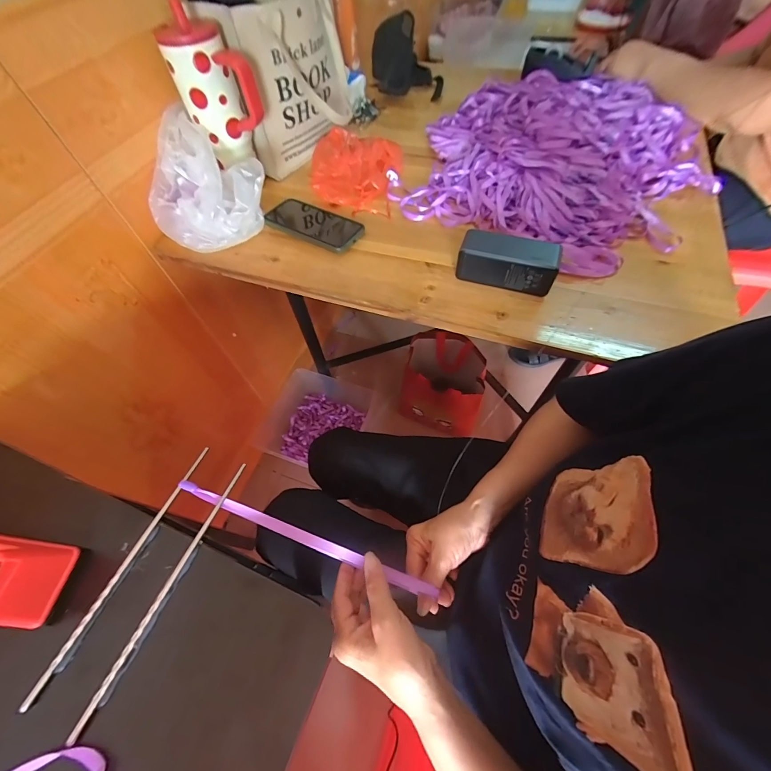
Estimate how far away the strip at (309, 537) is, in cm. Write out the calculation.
Edges: (179, 485), (438, 595)
Real span ≈ 29.4 cm
Span in pixels = sqrt((438 - 179)^2 + (595 - 485)^2) = 281 px
Focal length ≈ 340 px
Distance from the camera = focal length * real span / span in pixels = 340 * 29.4 / 281 = 35.6 cm
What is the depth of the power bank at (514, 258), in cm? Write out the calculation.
Edges: (458, 252), (558, 272)
Real span ≈ 13.9 cm
Span in pixels = sqrt((558 - 458)^2 + (272 - 252)^2) = 102 px
Distance from the camera = focal length * real span / span in pixels = 340 * 13.9 / 102 = 46.3 cm
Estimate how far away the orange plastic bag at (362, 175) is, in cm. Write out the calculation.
Edges: (313, 153), (399, 175)
Real span ≈ 16.1 cm
Span in pixels = sqrt((399 - 313)^2 + (175 - 153)^2) = 89 px
Distance from the camera = focal length * real span / span in pixels = 340 * 16.1 / 89 = 61.5 cm
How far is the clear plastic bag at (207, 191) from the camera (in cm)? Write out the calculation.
Edges: (179, 102), (179, 244)
Real span ≈ 22.6 cm
Span in pixels = 244 - 102 = 142 px
Distance from the camera = focal length * real span / span in pixels = 340 * 22.6 / 142 = 54.1 cm
